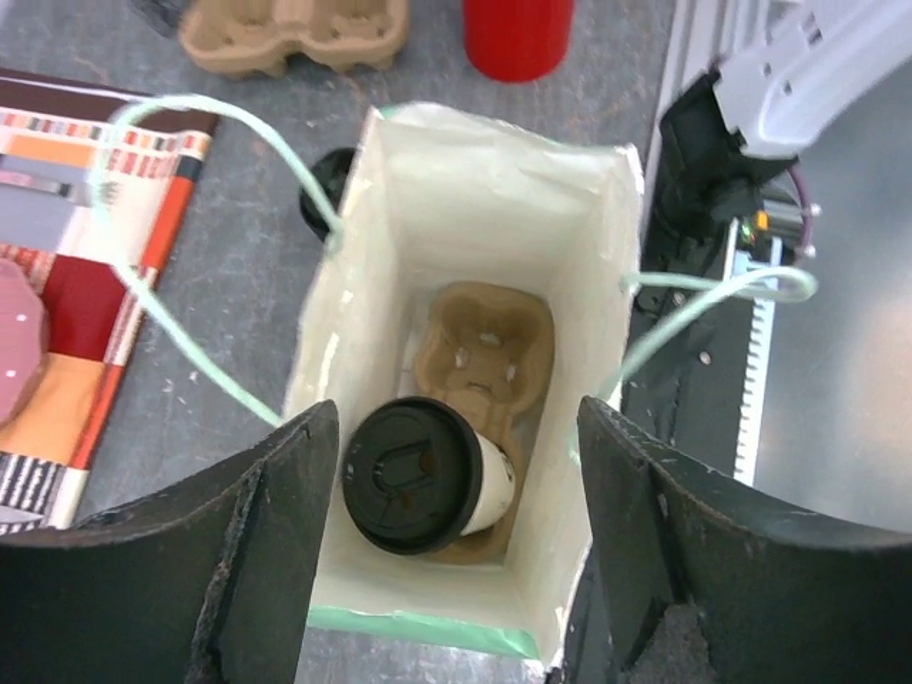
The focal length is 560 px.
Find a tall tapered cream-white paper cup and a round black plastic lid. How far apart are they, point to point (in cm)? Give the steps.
Tall tapered cream-white paper cup: at (489, 488), depth ~ 32.6 cm
Round black plastic lid: at (411, 473), depth ~ 30.4 cm
Difference in the image plane ~ 4.6 cm
Depth difference = 32.6 - 30.4 = 2.2 cm
Straight-line distance = sqrt(difference in the image plane**2 + depth difference**2) = sqrt(4.6**2 + 2.2**2) = 5.1 cm
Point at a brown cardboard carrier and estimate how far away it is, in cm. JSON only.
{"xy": [485, 342], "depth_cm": 47.6}
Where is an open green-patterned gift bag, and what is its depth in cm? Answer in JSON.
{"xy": [485, 185], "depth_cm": 28.7}
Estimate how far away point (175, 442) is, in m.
0.481
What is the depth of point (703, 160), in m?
0.370
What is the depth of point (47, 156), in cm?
55.6
